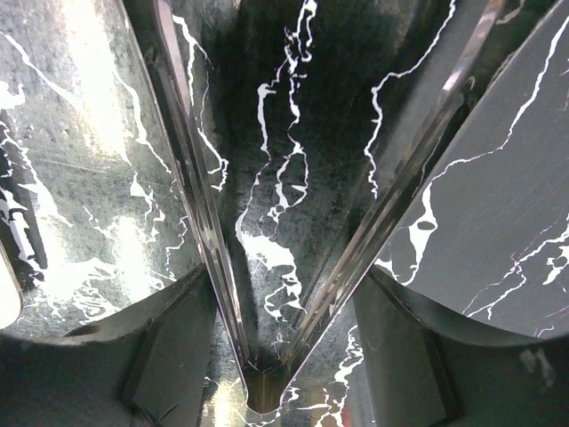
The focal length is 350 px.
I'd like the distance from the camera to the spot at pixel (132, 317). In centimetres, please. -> 8.2 centimetres.
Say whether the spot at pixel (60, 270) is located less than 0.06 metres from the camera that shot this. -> Nope.
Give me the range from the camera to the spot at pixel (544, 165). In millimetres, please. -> 119 millimetres.
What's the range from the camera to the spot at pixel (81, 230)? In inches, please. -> 5.5 inches.
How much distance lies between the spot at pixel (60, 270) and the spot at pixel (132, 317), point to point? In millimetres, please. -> 97 millimetres.
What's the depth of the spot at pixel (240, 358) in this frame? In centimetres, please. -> 19.2 centimetres.
